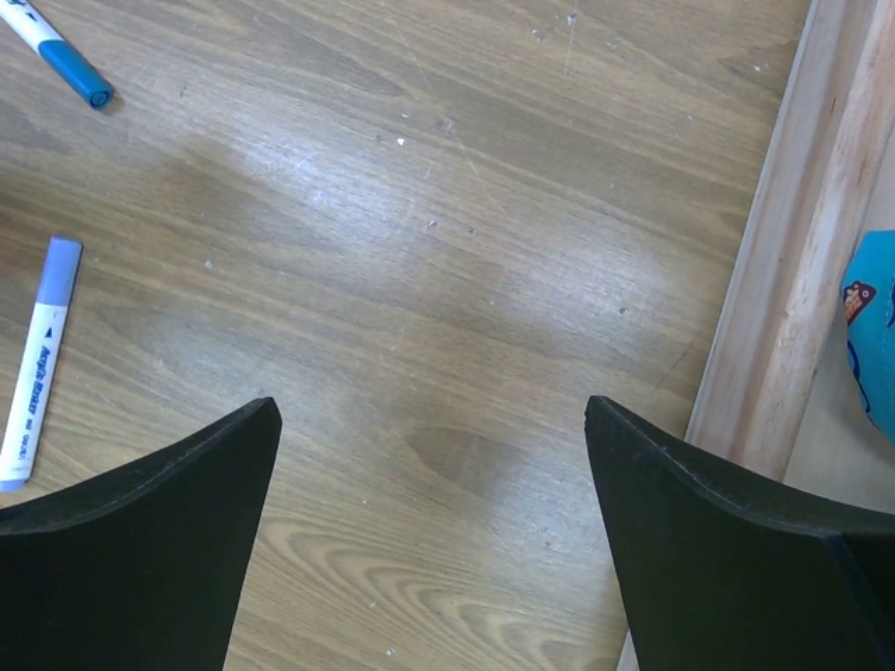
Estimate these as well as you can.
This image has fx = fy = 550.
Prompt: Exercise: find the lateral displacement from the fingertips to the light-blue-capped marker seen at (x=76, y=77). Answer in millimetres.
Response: left 156 mm

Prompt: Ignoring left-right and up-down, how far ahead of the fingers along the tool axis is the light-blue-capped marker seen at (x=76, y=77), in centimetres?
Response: about 15.9 cm

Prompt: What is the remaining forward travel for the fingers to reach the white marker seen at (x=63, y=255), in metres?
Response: about 0.107 m

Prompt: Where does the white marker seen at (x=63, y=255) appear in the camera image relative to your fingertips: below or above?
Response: above

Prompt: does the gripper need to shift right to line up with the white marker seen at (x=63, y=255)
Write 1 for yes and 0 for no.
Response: 0

